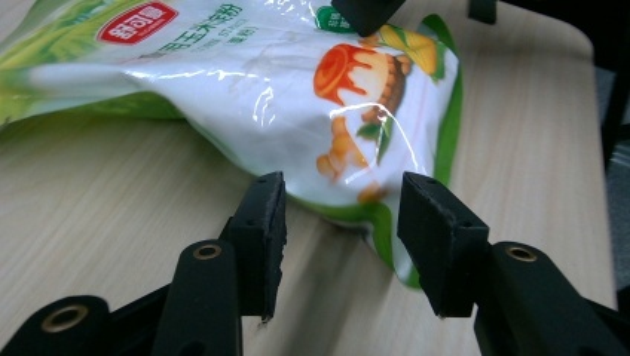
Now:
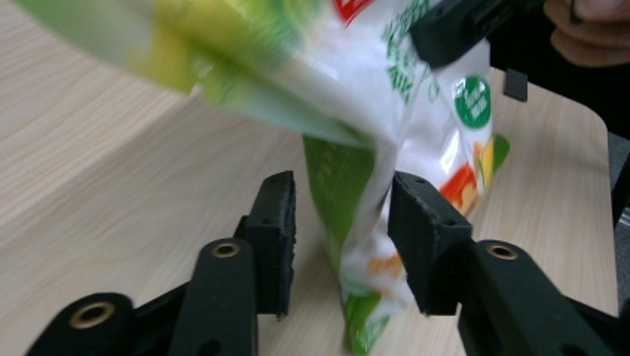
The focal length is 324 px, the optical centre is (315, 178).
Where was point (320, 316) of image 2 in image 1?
hidden
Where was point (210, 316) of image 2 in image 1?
on the gripper
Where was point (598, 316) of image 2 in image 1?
on the gripper
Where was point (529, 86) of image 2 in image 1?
[499, 8]
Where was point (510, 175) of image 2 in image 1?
[476, 114]
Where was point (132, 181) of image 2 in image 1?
out of view
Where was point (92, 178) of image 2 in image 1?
out of view
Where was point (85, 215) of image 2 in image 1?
out of view
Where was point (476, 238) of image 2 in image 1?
hidden
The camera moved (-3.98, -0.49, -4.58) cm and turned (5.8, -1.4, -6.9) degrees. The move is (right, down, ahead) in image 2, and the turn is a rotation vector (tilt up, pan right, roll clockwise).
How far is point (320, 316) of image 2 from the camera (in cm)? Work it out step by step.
Same point in image 1: hidden, so can't triangulate
Depth by eye ~ 15.5 cm
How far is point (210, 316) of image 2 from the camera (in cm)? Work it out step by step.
Same point in image 1: it moves with the camera, so can't triangulate
Depth by eye ~ 5.2 cm
